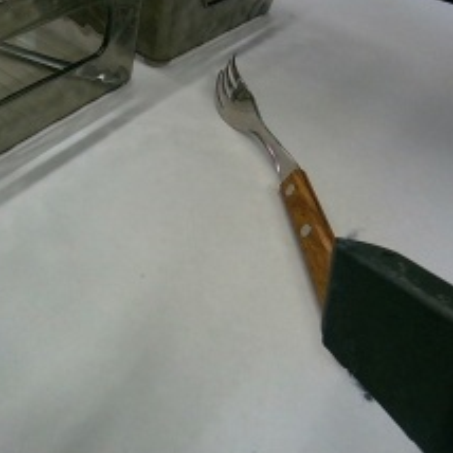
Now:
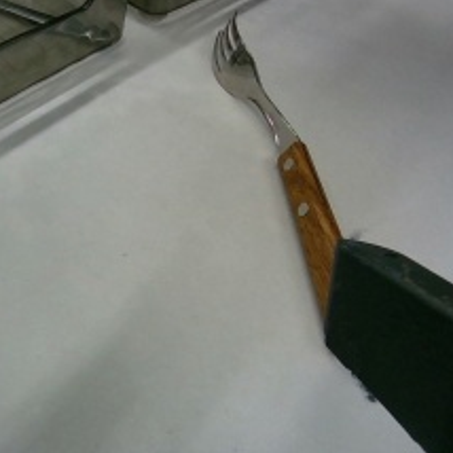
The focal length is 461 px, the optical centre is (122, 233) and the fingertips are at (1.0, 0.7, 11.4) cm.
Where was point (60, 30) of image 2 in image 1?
[77, 75]
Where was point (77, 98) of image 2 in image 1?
[92, 135]
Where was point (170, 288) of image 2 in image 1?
[185, 306]
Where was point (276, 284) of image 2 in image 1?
[283, 300]
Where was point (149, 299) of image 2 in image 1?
[165, 316]
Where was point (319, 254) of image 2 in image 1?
[321, 270]
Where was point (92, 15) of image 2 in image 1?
[104, 61]
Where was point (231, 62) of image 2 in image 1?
[233, 99]
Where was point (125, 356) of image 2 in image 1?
[146, 368]
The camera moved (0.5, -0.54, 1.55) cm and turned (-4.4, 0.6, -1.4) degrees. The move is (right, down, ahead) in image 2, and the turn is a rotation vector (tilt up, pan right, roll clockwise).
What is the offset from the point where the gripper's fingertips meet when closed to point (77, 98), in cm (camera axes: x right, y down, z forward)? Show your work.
In image 1: (92, 135)
Lens distortion: small
Without the rotation = (92, 135) rotated by (4.4, -0.6, 1.4) degrees = (89, 96)
Disparity in x = 89 - 77 = 12 px
Pixels from centre = 89 - 122 = -33 px
Depth = (focal length · move right - pixels from centre · move ahead) / disparity = (461 · 0.5 - (-33) · 1.55) / 12 = (230.5 - (-51.15)) / 12 = 281.65 / 12 = 23.5 cm
Right of the camera = (x - centre x) · depth / focal length = (77 - 122) · 23.5 / 461 = -2.3 cm
Down from the camera = (y - centre y) · depth / focal length = (98 - 233) · 23.5 / 461 = -6.9 cm
From the fingertips = (right, down, depth) - fingertips = (-2.3, -6.9, 23.5) - (1.0, 0.7, 11.4) = (-3.3, -7.6, 12.1) cm
Between the fingers? no
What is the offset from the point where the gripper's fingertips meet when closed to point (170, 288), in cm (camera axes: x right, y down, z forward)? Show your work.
In image 1: (185, 306)
Lens distortion: small
Without the rotation = (185, 306) rotated by (4.4, -0.6, 1.4) degrees = (178, 271)
Disparity in y = 271 - 288 = -17 px
Pixels from centre = 271 - 233 = 38 px
Depth = (focal length · move down - pixels from centre · move ahead) / disparity = (461 · (-0.54) - 38 · 1.55) / (-17) = (-248.94 - 58.9) / (-17) = -307.84 / (-17) = 18.1 cm
Right of the camera = (x - centre x) · depth / focal length = (170 - 122) · 18.1 / 461 = 1.9 cm
Down from the camera = (y - centre y) · depth / focal length = (288 - 233) · 18.1 / 461 = 2.2 cm
From the fingertips = (right, down, depth) - fingertips = (1.9, 2.2, 18.1) - (1.0, 0.7, 11.4) = (0.9, 1.5, 6.7) cm
Between the fingers? no
